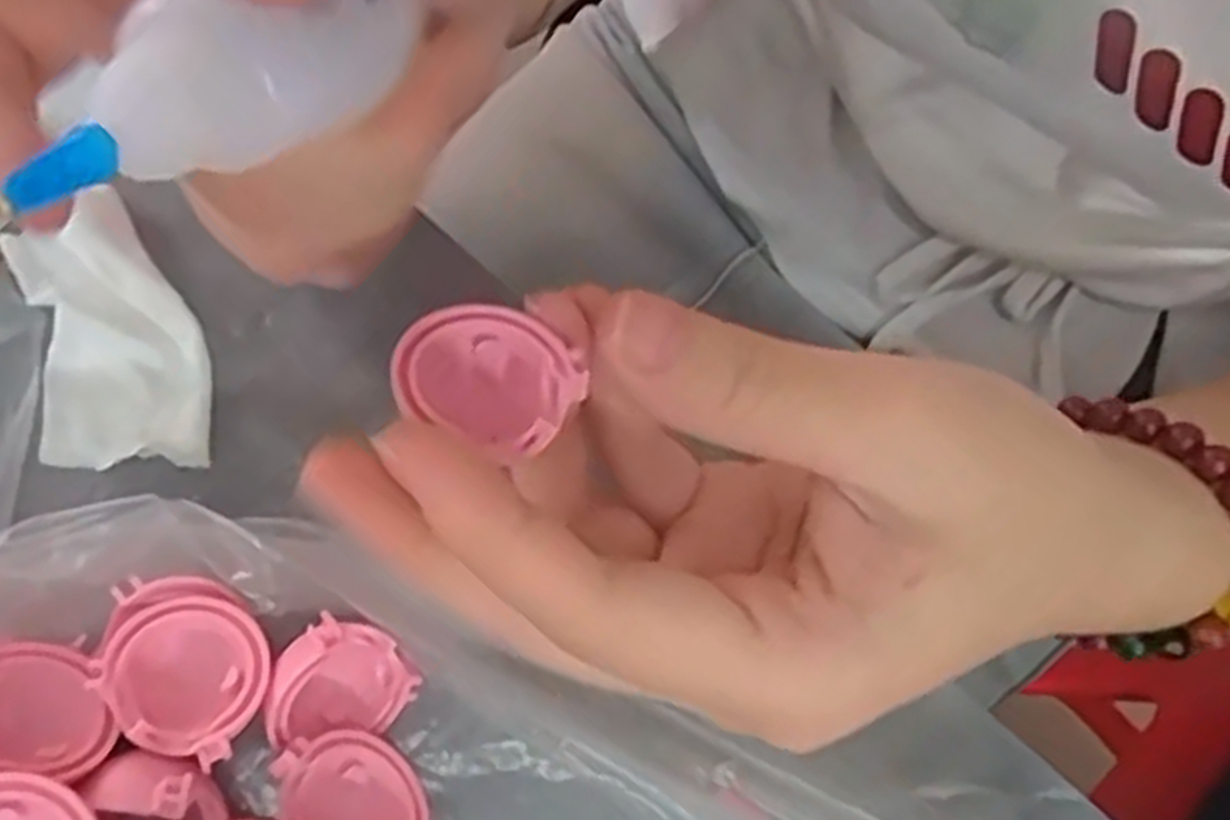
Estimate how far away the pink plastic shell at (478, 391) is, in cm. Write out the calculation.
Edges: (403, 333), (574, 410)
Actual span ~ 3.1 cm
Span in pixels = sqrt((574 - 403)**2 + (410 - 333)**2) = 188 px
Focal length ~ 1040 px
Distance from the camera = focal length * actual span / span in pixels = 1040 * 3.1 / 188 = 17.1 cm
